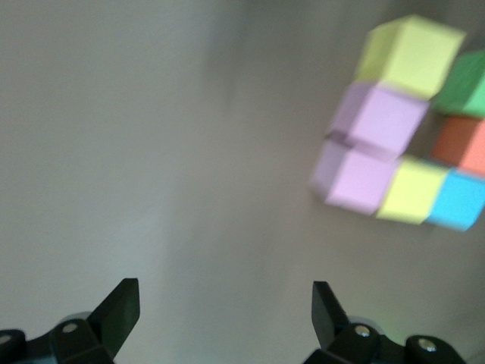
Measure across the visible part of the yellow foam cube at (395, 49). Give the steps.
Real size ~ 8.9 cm
Opposite edges: (366, 41), (450, 66)
Size in pixels = sqrt((450 - 366)**2 + (66 - 41)**2) = 88 px
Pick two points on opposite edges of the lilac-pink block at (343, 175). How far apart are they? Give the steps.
Real size ~ 8.3 cm
Opposite edges: (316, 166), (386, 190)
Size in pixels = sqrt((386 - 316)**2 + (190 - 166)**2) = 74 px
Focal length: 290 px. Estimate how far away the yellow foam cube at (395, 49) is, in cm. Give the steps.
Depth = focal length * real size / size in pixels = 290 * 8.9 / 88 = 29.3 cm
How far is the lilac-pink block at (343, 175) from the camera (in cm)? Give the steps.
Depth = focal length * real size / size in pixels = 290 * 8.3 / 74 = 32.5 cm
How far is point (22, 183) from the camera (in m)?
0.333
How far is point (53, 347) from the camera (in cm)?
9.5
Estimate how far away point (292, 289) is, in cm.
42.5
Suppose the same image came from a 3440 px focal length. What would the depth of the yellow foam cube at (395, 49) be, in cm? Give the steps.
Depth = focal length * real size / size in pixels = 3440 * 8.9 / 88 = 347.9 cm
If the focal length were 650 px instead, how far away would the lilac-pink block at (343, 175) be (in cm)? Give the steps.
Depth = focal length * real size / size in pixels = 650 * 8.3 / 74 = 72.9 cm
